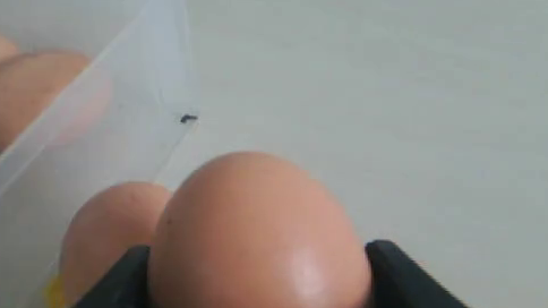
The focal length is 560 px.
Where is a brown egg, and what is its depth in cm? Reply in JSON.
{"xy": [260, 292], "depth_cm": 8.8}
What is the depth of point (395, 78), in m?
0.302
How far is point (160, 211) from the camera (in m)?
0.154
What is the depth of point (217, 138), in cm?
27.1
